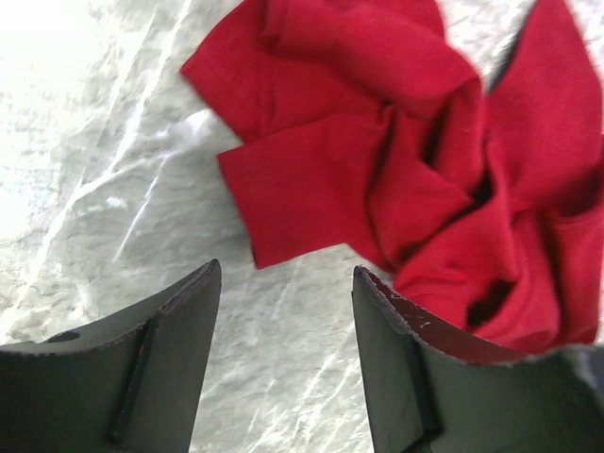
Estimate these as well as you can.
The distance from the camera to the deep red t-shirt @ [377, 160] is 22.2 cm.
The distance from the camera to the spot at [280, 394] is 26.8 cm.
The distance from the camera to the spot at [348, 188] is 22.1 cm.
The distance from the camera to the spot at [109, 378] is 6.5 cm.
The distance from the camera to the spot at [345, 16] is 16.0 cm.
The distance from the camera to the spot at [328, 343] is 27.6 cm.
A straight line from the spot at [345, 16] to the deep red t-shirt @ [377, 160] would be 8.5 cm long.
